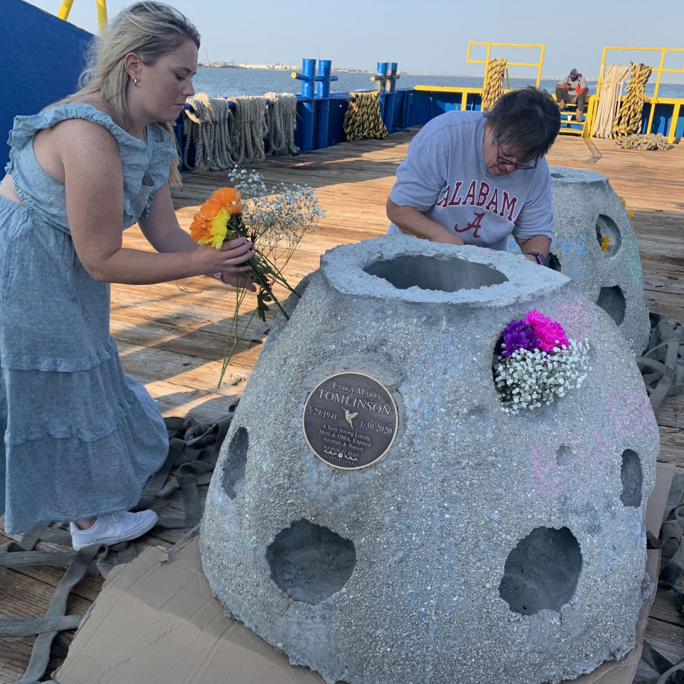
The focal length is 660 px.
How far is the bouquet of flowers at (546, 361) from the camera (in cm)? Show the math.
Edges: (535, 309), (535, 409)
Physical span ≈ 27.6 cm
Span in the image = 409 - 309 = 100 px
Distance = focal length * physical span / span in the image = 660 * 27.6 / 100 = 182.2 cm
